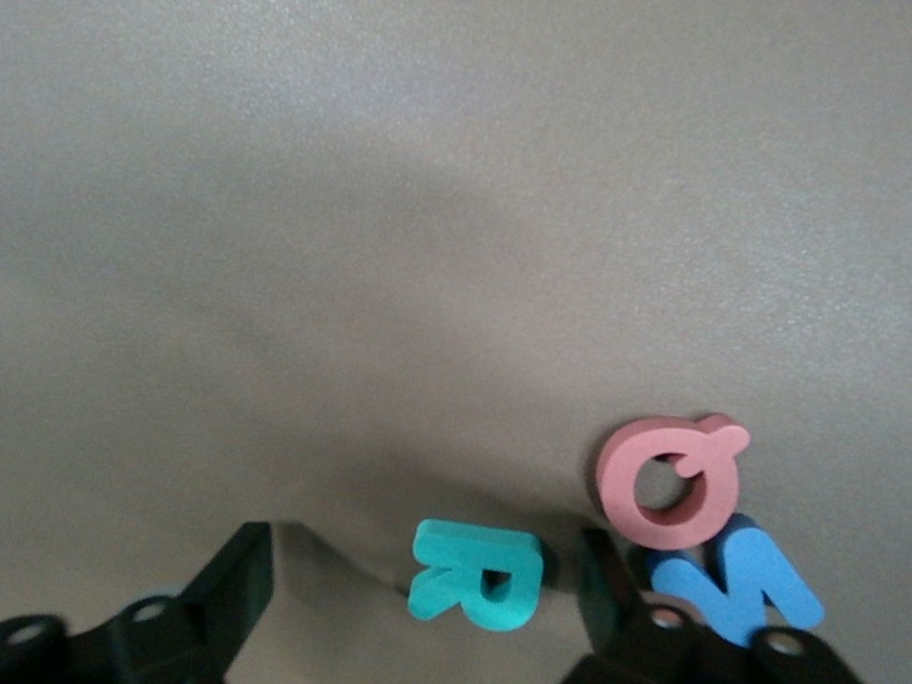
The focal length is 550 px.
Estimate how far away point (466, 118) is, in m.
0.13
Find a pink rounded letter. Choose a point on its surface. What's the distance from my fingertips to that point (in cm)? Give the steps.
Where the fingertips would meet: at (425, 556), depth ≈ 16.4 cm
Pink rounded letter: at (701, 449), depth ≈ 13.0 cm
Forward = object depth − fingertip depth = 13.0 − 16.4 = -3.4 cm
Right of the fingertips ≈ 6.8 cm
Down from the fingertips ≈ -3.8 cm
Total distance = √(forward² + right² + down²) = √((-3.4)² + 6.8² + (-3.8)²) = 8.5 cm
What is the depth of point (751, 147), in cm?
12.5
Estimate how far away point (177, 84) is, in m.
0.13
